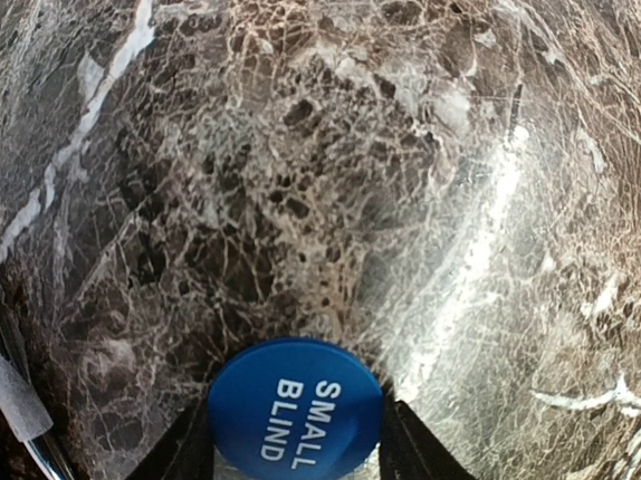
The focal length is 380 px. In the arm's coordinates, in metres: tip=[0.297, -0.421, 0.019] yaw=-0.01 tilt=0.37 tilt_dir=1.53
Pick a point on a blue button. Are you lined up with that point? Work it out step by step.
Blue button: pixel (295, 402)
Spot straight below the gripper: (296, 422)
Error right in the image ≈ 0.000 m
Error up in the image ≈ 0.008 m
Image right, in the arm's axes = (cos(yaw), sin(yaw)) = (cos(-0.01), sin(-0.01)) = (1.000, -0.010)
Image up, in the arm's axes = (-sin(yaw), cos(yaw)) = (0.010, 1.000)
Move = error right × image right + error up × image up = 0.000 × (1.000, -0.010) + 0.008 × (0.010, 1.000) = (0.000, 0.008) m
New position = tip + move = (0.297, -0.421) + (0.000, 0.008) = (0.297, -0.413) m
Length of the move = √(0.000² + 0.008²) = 0.008 m
Lined up (within 0.02 m)? 0.008 < 0.02, so yes
